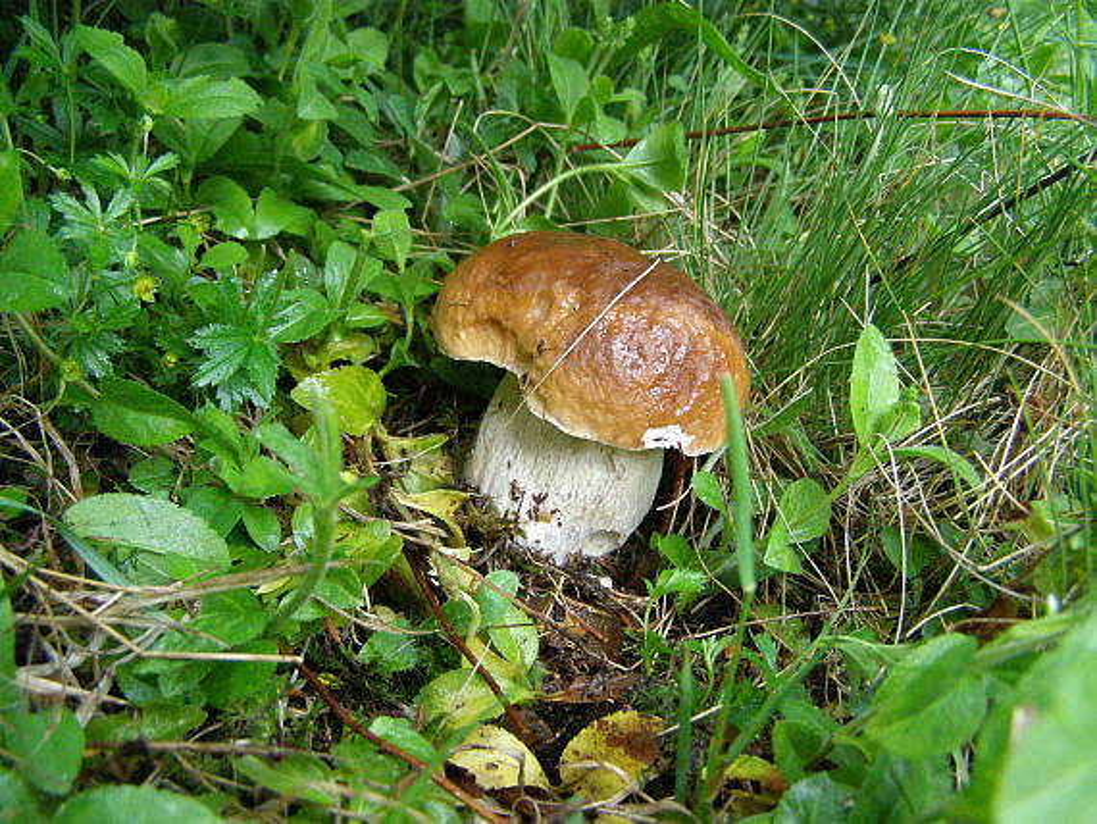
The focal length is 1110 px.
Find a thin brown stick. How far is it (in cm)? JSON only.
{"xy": [472, 657], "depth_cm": 28.7}
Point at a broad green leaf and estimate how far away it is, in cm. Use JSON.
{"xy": [151, 530], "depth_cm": 26.8}
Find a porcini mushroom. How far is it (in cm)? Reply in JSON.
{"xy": [584, 382], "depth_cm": 31.2}
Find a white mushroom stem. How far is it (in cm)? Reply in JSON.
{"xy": [559, 480], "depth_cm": 35.5}
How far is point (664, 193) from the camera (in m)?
0.390
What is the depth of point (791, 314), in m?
0.379
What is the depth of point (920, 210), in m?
0.372
